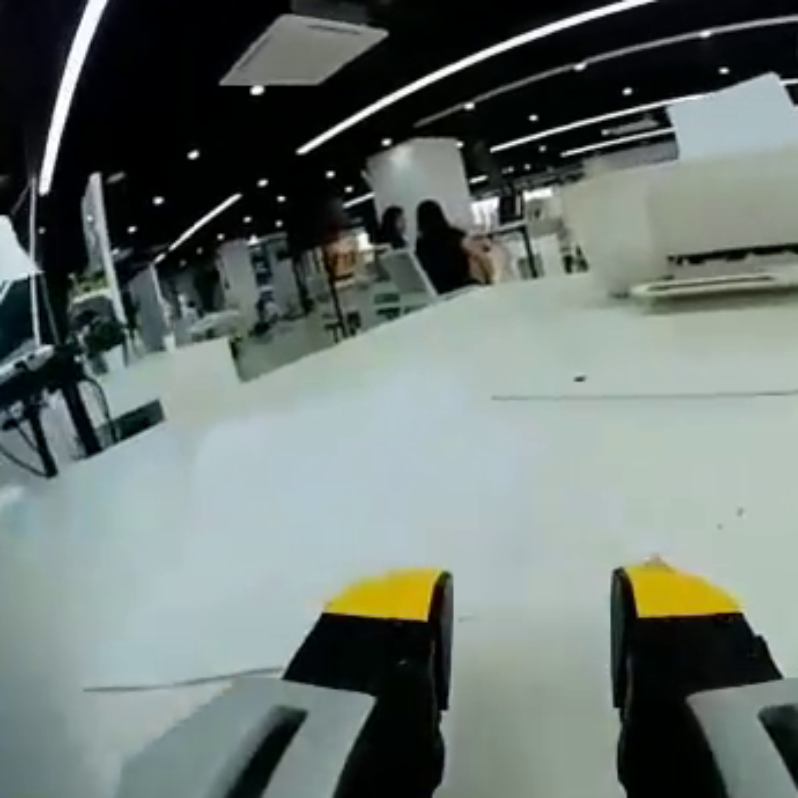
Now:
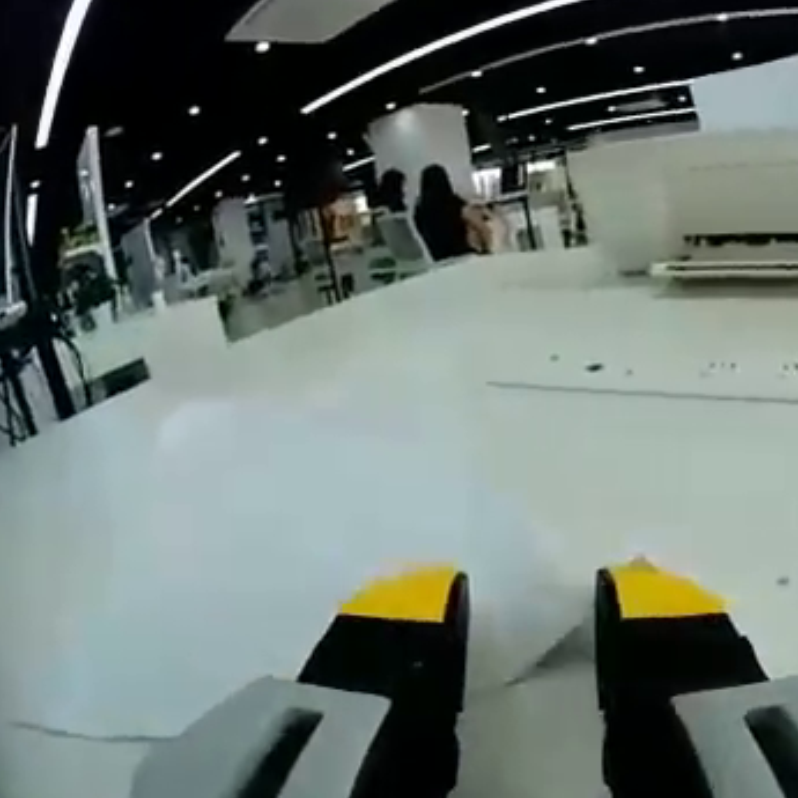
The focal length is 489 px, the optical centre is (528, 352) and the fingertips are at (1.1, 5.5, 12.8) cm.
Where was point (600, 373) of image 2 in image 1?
[596, 388]
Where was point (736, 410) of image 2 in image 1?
[723, 413]
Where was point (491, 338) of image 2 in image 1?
[497, 361]
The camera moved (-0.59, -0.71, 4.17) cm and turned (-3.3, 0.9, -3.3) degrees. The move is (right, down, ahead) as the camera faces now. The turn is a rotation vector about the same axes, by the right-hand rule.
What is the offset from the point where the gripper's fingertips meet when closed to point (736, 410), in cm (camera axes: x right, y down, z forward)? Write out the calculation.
Same point in image 1: (723, 413)
Lens distortion: too large to triangulate
Estimated depth ~ 20.5 cm
Right of the camera ~ 9.4 cm
Down from the camera ~ 2.6 cm
From the fingertips = (right, down, depth) - fingertips = (9.4, 2.6, 20.5) - (1.1, 5.5, 12.8) = (8.3, -2.9, 7.7) cm
Would the fingertips close on that exact spot? no
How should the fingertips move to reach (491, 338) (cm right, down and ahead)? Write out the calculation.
Same point in image 1: (497, 361)
Lens distortion: small
With the camera's turn undone = (497, 361) rotated by (3.3, -0.9, 3.3) degrees = (490, 331)
Disparity in y = 331 - 338 = -7 px, too small to triangulate
Estimated depth ~ 37.9 cm
Right of the camera = (x - centre x) * depth / focal length = (491 - 528) * 37.9 / 489 = -2.9 cm
Down from the camera = (y - centre y) * depth / focal length = (338 - 352) * 37.9 / 489 = -1.1 cm
From the fingertips = (right, down, depth) - fingertips = (-2.9, -1.1, 37.9) - (1.1, 5.5, 12.8) = (-4.0, -6.6, 25.1) cm
Would the fingertips close on that exact spot? no
